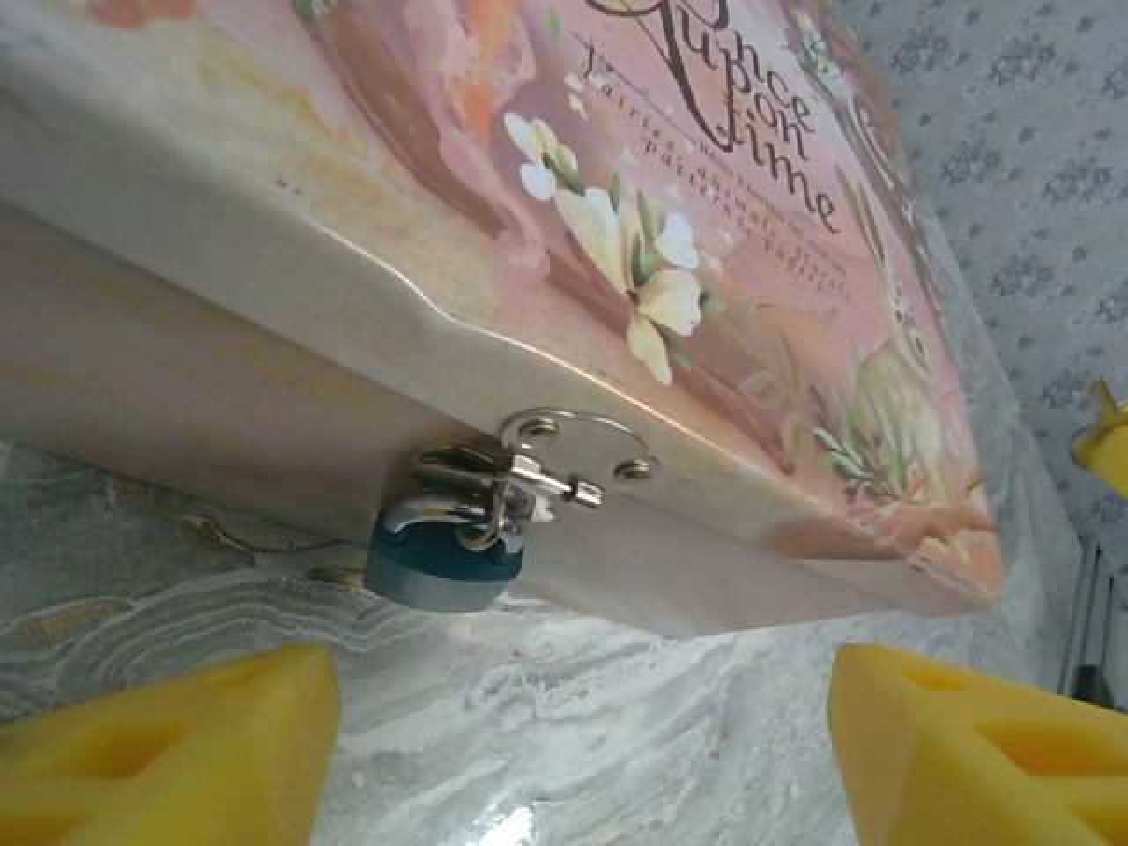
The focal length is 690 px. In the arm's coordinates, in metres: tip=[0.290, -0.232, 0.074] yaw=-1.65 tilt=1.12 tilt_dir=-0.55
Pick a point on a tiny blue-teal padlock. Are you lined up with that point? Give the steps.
Tiny blue-teal padlock: at (439, 561)
Where the gripper would land if it went straight down: (368, 713)
Error right in the image ~ -0.011 m, ignoring height (the point only appears right of the landing spot because of the viewpoint)
Error up in the image ~ 0.019 m
Image right, in the arm's axes = (cos(yaw), sin(yaw)) = (cos(-1.65), sin(-1.65)) = (-0.079, -0.997)
Image up, in the arm's axes = (-sin(yaw), cos(yaw)) = (0.997, -0.079)
Move = error right * image right + error up * image up = -0.011 * (-0.079, -0.997) + 0.019 * (0.997, -0.079) = (0.020, 0.009) m
New position = tip + move = (0.290, -0.232) + (0.020, 0.009) = (0.310, -0.223) m
Distance to move = sqrt(0.020**2 + 0.009**2) = 0.022 m
Lined up (within 0.02 m)? 0.022 >= 0.02, so no
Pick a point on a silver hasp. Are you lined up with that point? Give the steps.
Silver hasp: at (573, 462)
Where the gripper would land if it went straight down: (368, 713)
Error right in the image ~ -0.014 m, ignoring height (the point only appears right of the landing spot because of the viewpoint)
Error up in the image ~ 0.024 m
Image right, in the arm's axes = (cos(yaw), sin(yaw)) = (cos(-1.65), sin(-1.65)) = (-0.079, -0.997)
Image up, in the arm's axes = (-sin(yaw), cos(yaw)) = (0.997, -0.079)
Move = error right * image right + error up * image up = -0.014 * (-0.079, -0.997) + 0.024 * (0.997, -0.079) = (0.025, 0.012) m
New position = tip + move = (0.290, -0.232) + (0.025, 0.012) = (0.315, -0.220) m
Distance to move = sqrt(0.025**2 + 0.012**2) = 0.028 m
Lined up (within 0.02 m)? 0.028 >= 0.02, so no
